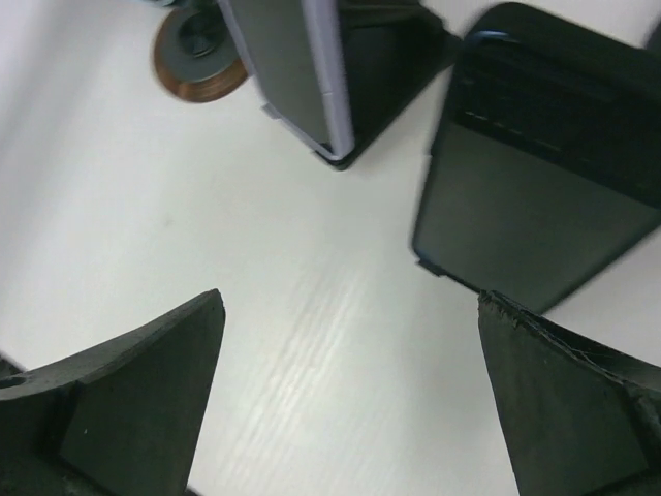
- To make space for a caption beside the black-cased phone at 548,186, away from the lavender-cased phone at 290,62, should the image be padded on the right or left edge?
- Right
- Would panning the wrist camera slightly left bring the black-cased phone at 548,186 nearer the image centre?
- No
- If the robot collected items in top-down order as shown in the photo, which of the black-cased phone at 548,186 or the lavender-cased phone at 290,62 would be collected later?
- The black-cased phone
